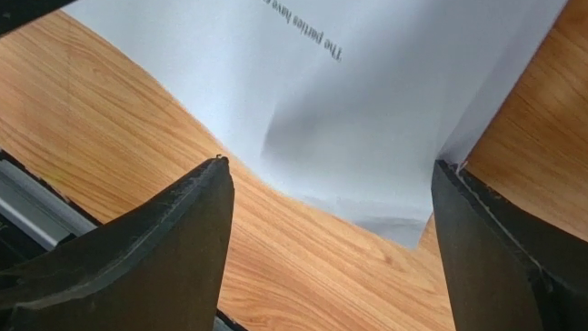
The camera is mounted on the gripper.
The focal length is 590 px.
Check: the point at (403, 202) nearer than 70 mm to camera?
=> No
Check: the point at (6, 58) nearer than 400 mm to camera?
=> Yes
Check: the point at (120, 152) nearer than 400 mm to camera?
=> Yes
Check: the point at (453, 212) nearer than 96 mm to camera?
=> No
Check: the point at (567, 180) nearer than 100 mm to camera?
=> No
Check: the point at (271, 121) nearer than 410 mm to camera?
=> Yes
